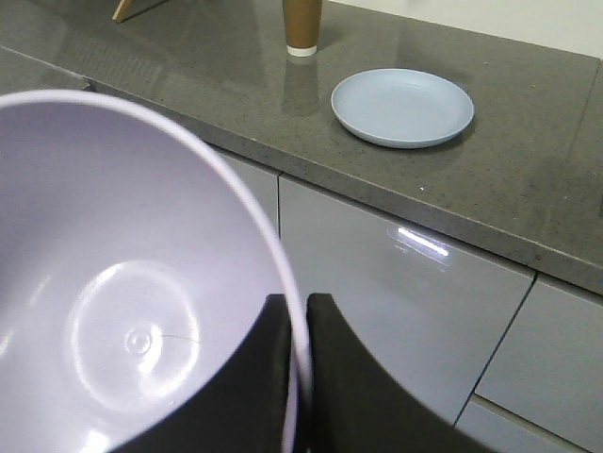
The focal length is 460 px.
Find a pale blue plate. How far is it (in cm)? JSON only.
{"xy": [392, 108], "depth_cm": 77.5}
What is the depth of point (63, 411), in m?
0.151
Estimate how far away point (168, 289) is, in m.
0.162
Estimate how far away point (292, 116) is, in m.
0.768
